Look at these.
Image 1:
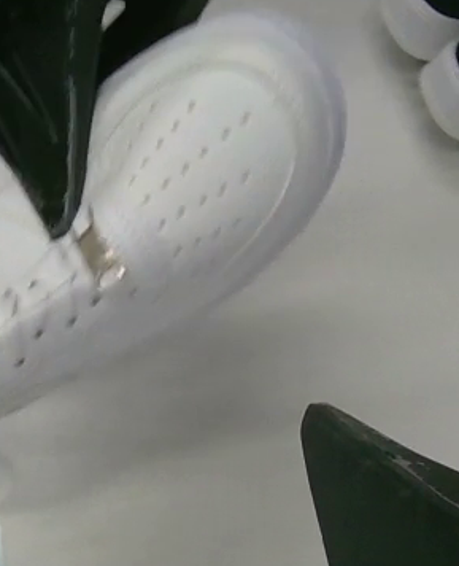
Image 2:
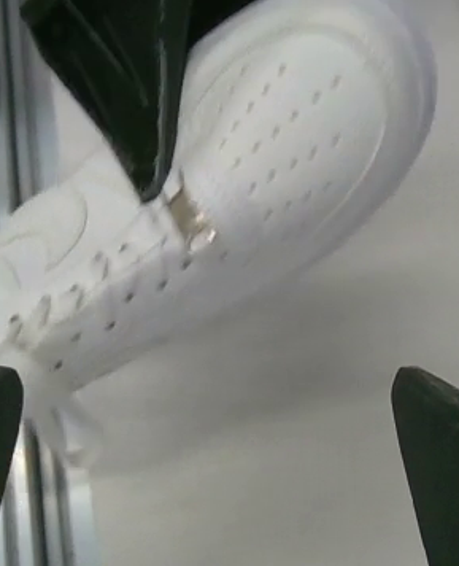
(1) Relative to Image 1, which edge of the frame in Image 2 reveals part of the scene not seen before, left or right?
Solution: left
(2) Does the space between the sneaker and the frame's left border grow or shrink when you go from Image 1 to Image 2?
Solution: grow
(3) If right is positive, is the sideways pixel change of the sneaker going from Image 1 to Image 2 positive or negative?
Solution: positive
